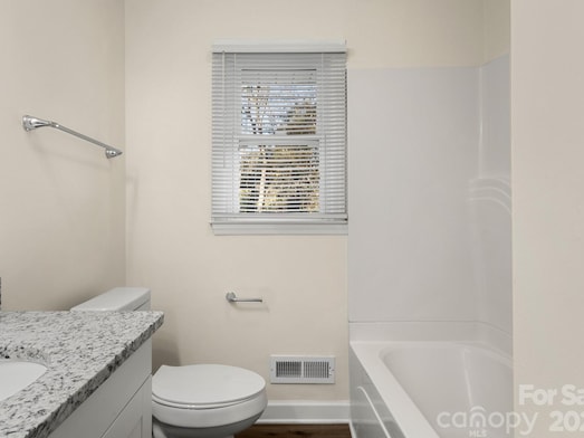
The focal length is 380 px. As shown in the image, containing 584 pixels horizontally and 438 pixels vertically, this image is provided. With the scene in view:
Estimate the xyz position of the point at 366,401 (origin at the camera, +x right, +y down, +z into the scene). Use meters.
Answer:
(0.34, 0.83, 1.77)

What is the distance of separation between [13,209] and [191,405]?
3.18 ft

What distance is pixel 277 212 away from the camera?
2178 millimetres

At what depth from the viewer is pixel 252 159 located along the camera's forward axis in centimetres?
217

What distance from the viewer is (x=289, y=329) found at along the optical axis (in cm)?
219

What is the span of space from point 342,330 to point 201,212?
1.05m

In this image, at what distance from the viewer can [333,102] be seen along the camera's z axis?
218 cm

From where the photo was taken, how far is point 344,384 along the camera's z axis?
2.20 m

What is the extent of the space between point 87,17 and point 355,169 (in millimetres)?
1538

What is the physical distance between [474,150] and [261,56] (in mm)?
1326

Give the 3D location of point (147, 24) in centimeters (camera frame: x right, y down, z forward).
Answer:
(-83, -112, 213)

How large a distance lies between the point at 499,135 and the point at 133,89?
80.2 inches

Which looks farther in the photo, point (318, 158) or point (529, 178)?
point (318, 158)

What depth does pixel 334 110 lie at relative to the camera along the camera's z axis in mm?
2181

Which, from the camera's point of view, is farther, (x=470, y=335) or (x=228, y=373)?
(x=470, y=335)

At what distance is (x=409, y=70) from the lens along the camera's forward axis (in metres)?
2.18

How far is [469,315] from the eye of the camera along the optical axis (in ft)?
7.27

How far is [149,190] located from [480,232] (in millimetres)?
1897

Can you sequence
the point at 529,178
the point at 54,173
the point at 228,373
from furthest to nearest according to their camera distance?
the point at 228,373 > the point at 54,173 > the point at 529,178

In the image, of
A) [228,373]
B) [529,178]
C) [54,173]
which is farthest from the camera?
[228,373]

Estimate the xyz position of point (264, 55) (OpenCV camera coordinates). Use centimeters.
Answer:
(-16, -94, 216)

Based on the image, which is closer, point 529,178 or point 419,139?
point 529,178

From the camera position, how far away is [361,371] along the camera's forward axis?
1903 mm
